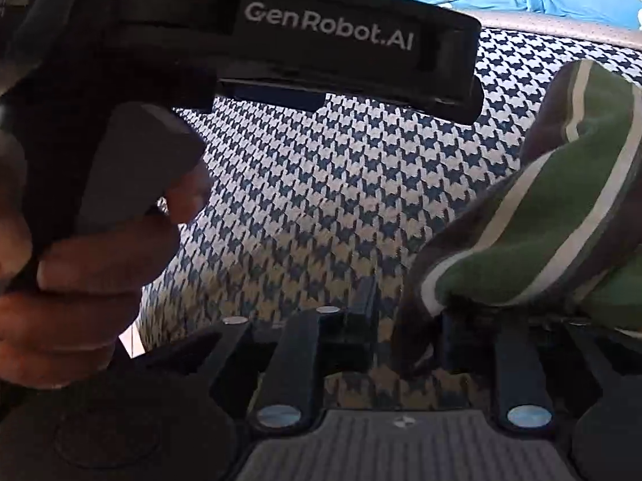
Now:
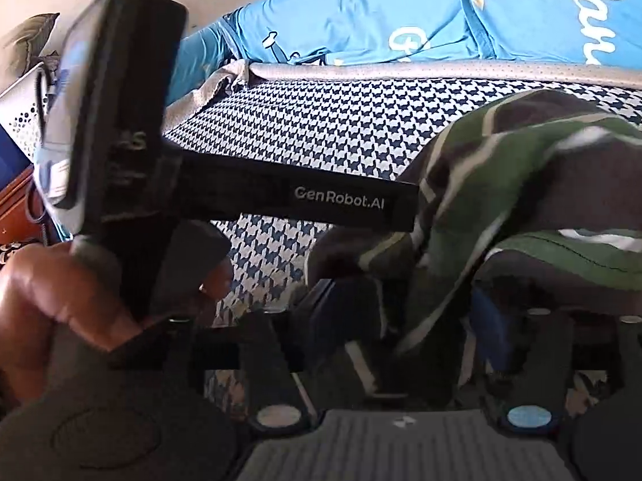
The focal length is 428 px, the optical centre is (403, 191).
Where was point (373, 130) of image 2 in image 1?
hidden
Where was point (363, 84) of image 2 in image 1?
hidden
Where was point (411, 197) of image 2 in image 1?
moved
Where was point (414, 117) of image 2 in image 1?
hidden
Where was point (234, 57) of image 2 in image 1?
out of view
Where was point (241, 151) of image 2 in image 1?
hidden
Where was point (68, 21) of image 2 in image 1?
out of view
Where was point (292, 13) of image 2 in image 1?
out of view
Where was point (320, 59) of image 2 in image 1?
out of view
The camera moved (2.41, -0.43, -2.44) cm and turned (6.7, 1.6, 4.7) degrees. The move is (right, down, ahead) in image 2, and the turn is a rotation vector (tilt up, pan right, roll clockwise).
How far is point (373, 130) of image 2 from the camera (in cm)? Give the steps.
Match in image 1: hidden, so can't triangulate
Depth by eye ~ 49.8 cm
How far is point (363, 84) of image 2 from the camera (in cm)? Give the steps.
Match in image 1: hidden, so can't triangulate
Depth by eye ~ 63.7 cm
